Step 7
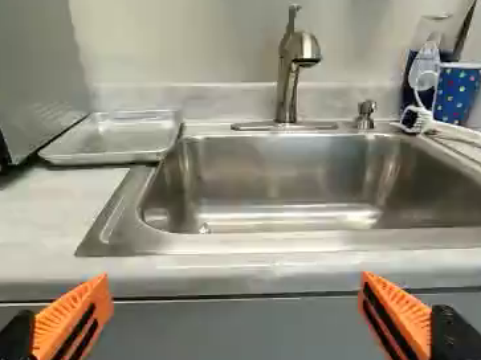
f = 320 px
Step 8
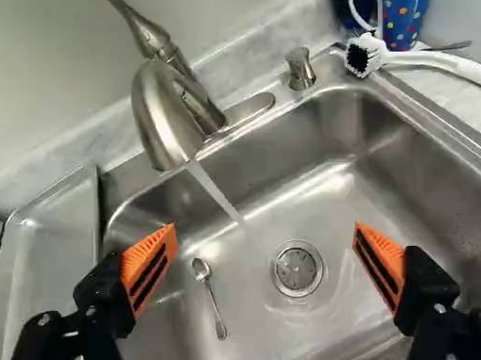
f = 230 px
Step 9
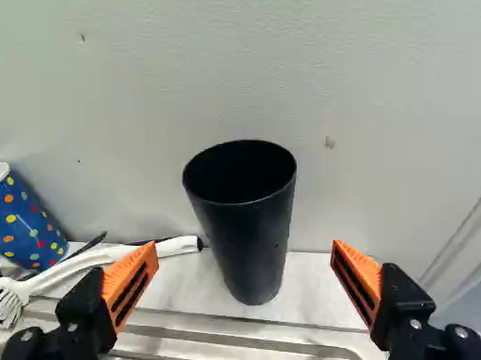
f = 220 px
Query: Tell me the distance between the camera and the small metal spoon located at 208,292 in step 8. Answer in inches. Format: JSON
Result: {"estimate_in": 20.2}
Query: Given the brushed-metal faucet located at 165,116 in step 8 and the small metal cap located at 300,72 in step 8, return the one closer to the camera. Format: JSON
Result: {"estimate": "brushed-metal faucet"}
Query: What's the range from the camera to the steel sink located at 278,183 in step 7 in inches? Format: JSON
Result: {"estimate_in": 30.8}
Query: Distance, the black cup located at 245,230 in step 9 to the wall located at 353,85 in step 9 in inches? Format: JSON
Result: {"estimate_in": 5.5}
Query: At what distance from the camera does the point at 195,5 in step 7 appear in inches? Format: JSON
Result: {"estimate_in": 30.5}
